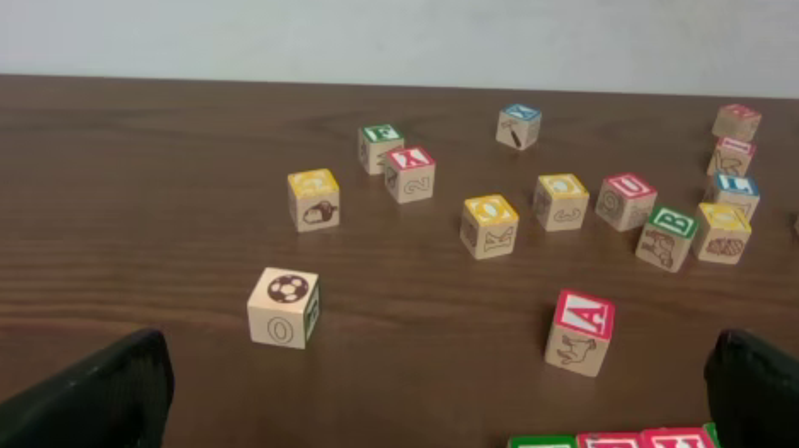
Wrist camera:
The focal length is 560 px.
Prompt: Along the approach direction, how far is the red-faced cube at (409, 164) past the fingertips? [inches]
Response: 12.0 in or so.

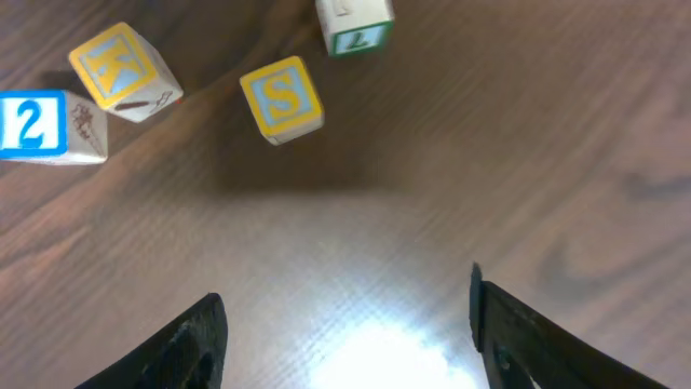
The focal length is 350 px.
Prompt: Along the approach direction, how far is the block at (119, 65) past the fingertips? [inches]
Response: 3.6 in or so.

